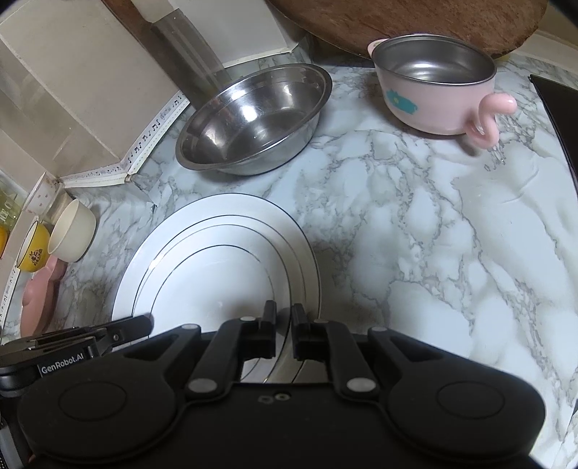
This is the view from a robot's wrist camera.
- the spot at pixel (329, 51) distance from viewpoint: 359 millimetres
- measured depth of the spot at pixel (290, 453): 38 millimetres
- the spot at pixel (137, 195) vs the spot at pixel (381, 363) nearer camera: the spot at pixel (381, 363)
- the spot at pixel (279, 226) camera range: 171 millimetres
